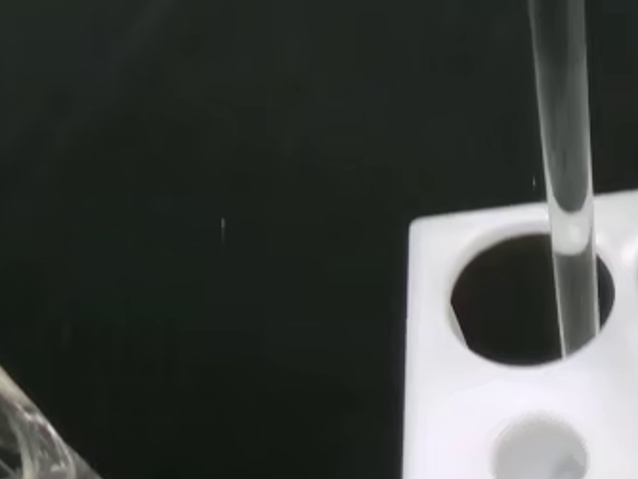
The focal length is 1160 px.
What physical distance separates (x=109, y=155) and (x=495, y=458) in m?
0.24

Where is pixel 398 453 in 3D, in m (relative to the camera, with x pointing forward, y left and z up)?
(0.306, -0.021, -0.055)

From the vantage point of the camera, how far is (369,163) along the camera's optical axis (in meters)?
0.37

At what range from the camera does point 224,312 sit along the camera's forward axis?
0.35 m

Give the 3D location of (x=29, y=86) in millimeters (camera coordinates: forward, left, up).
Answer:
(445, 110, 59)

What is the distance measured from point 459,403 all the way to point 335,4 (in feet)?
0.79

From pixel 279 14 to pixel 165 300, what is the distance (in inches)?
4.96

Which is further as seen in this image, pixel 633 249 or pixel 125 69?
pixel 125 69

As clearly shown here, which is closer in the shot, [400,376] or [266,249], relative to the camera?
[400,376]

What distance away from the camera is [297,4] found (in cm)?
42.6

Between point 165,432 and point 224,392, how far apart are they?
0.77 inches

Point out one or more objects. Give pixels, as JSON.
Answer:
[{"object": "thin clear glass rod", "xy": [552, 14]}]

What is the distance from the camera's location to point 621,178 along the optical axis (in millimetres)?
336

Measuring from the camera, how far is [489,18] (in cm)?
39.1

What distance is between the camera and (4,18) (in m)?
0.48

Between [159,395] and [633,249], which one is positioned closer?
[633,249]

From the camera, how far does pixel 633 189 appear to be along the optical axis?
1.089ft

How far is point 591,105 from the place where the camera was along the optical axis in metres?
0.35
